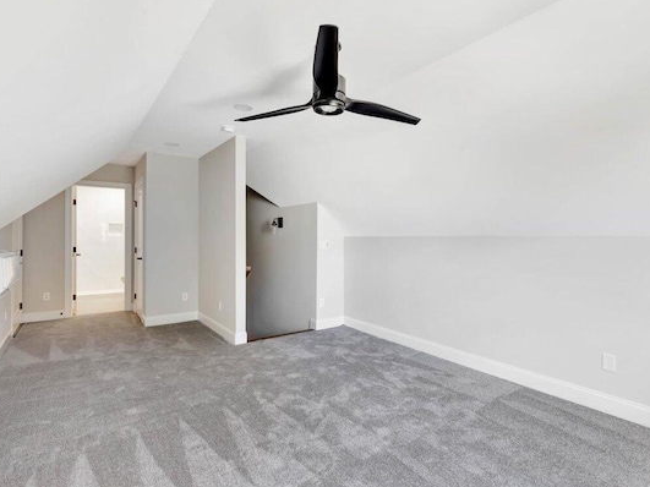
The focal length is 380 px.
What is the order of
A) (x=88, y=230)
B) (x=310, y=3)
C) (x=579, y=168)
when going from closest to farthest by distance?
1. (x=310, y=3)
2. (x=579, y=168)
3. (x=88, y=230)

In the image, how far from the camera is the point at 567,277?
2.84 m

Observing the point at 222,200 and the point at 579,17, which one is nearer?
the point at 579,17

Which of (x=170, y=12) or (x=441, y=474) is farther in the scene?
(x=441, y=474)

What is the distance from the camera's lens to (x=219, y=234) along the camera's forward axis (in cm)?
472

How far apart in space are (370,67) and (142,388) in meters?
2.98

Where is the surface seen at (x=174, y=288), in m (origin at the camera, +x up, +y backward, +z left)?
(-0.62, -5.28, 2.09)

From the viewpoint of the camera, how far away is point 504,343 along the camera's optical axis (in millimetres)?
3243

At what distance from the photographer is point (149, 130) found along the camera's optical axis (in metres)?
4.03

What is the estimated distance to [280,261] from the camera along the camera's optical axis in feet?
18.4

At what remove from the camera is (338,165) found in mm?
3846

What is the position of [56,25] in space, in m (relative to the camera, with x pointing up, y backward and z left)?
(0.60, -1.04, 0.73)

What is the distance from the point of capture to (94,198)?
314 inches

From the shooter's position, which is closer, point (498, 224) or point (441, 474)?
point (441, 474)

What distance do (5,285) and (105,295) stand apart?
5.50m

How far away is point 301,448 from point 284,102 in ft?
8.33

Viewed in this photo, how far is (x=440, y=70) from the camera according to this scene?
93.0 inches

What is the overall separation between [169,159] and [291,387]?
3710 millimetres

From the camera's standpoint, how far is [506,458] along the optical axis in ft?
6.89

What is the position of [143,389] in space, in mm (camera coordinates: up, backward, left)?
(-1161, -3047, 1437)

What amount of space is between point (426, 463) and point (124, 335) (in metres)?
3.96

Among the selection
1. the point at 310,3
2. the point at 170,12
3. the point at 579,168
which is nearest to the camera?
the point at 170,12

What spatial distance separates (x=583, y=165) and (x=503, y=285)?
128 centimetres
